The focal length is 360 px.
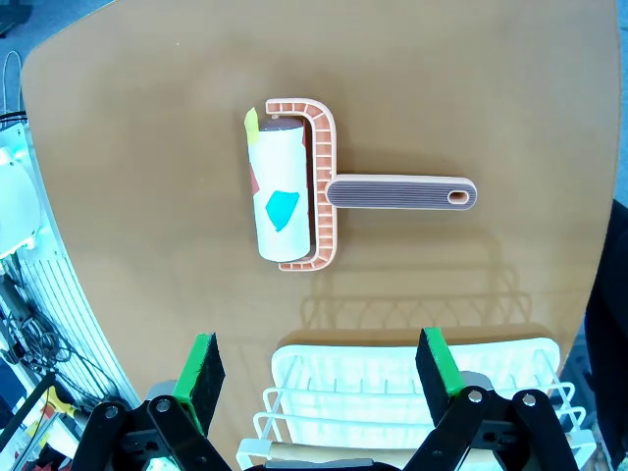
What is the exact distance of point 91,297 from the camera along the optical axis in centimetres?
39.8

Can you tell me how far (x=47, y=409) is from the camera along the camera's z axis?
67.9 cm

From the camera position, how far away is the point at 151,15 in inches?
9.47

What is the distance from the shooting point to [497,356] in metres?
0.32

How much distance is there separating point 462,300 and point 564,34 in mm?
252

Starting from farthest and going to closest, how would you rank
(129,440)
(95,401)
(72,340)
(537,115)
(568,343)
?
(95,401), (72,340), (568,343), (537,115), (129,440)

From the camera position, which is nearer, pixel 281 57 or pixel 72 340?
pixel 281 57

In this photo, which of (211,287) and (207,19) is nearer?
(207,19)

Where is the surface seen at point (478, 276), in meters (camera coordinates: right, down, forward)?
(0.149, 0.031, 0.296)

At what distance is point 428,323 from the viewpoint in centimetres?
32.6

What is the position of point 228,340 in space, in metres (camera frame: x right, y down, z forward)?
(-0.095, 0.112, 0.384)

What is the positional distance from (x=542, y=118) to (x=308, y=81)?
0.611ft

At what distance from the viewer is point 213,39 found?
24.6 centimetres

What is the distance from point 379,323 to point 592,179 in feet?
0.80

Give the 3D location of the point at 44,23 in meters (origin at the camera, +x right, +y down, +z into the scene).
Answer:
(-1.054, -0.861, 0.909)

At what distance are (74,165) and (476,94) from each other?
39.0 centimetres

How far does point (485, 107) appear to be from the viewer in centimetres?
23.5

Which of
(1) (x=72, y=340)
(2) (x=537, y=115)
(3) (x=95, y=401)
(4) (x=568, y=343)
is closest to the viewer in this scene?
(2) (x=537, y=115)

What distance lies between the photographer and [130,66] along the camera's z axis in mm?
264

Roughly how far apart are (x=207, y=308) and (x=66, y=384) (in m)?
0.68

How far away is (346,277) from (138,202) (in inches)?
8.47

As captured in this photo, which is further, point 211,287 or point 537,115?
point 211,287

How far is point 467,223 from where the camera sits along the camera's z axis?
10.90 inches
